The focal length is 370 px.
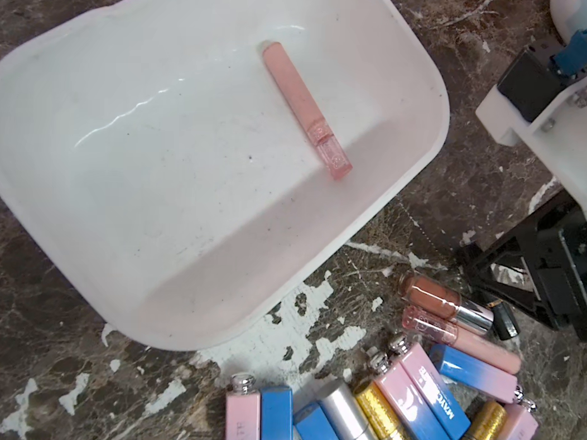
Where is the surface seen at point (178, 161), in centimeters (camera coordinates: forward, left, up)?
(26.8, 7.5, 3.5)

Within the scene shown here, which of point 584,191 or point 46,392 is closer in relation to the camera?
point 584,191

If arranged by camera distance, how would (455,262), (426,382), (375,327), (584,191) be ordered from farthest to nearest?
(455,262), (375,327), (426,382), (584,191)

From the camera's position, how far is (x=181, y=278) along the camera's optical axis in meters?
0.249

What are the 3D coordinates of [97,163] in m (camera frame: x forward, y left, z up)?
(0.256, 0.119, 0.031)

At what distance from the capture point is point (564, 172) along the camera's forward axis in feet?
0.607

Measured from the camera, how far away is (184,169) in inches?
10.51

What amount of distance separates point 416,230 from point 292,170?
110 mm

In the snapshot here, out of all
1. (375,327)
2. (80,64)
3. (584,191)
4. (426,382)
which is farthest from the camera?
(375,327)

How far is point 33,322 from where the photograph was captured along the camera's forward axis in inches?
9.12

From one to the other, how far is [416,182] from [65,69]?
0.794 feet

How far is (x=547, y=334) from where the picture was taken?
11.88 inches

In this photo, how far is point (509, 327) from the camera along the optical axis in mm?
276

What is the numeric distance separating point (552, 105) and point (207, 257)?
0.718 ft

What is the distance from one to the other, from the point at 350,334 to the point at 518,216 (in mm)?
196

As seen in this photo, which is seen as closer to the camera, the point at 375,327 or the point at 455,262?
the point at 375,327

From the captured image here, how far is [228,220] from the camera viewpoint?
0.868 feet

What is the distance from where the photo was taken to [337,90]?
0.308m

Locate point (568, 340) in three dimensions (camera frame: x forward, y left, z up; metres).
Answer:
(0.305, -0.252, -0.103)

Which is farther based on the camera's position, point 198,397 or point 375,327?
point 375,327

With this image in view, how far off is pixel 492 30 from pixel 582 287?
0.964 ft

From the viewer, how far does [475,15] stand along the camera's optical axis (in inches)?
14.52

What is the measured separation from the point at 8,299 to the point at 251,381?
143 millimetres
